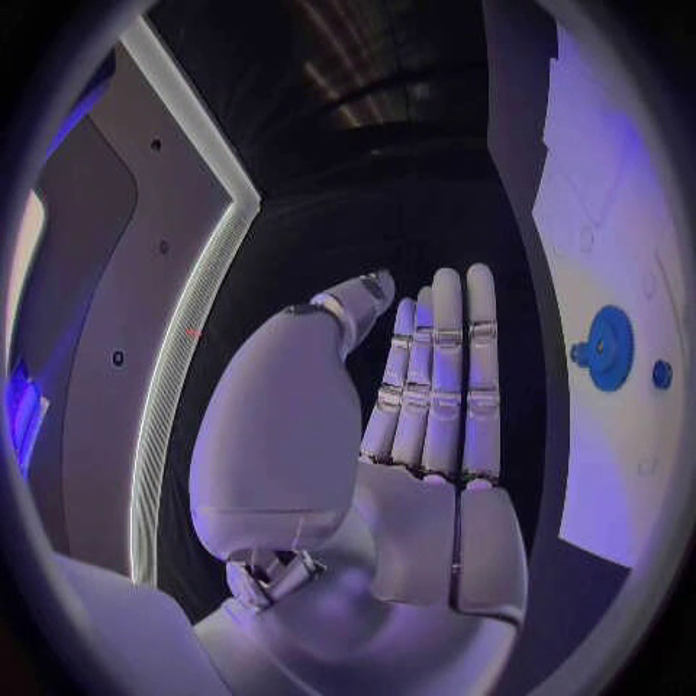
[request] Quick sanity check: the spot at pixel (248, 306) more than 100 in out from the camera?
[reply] No
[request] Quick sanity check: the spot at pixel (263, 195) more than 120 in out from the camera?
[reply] No
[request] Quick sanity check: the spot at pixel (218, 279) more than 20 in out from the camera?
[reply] Yes
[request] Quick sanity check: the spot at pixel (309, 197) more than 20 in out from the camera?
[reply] Yes
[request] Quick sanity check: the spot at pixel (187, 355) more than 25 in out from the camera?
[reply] Yes
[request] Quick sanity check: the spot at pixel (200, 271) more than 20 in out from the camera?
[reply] Yes
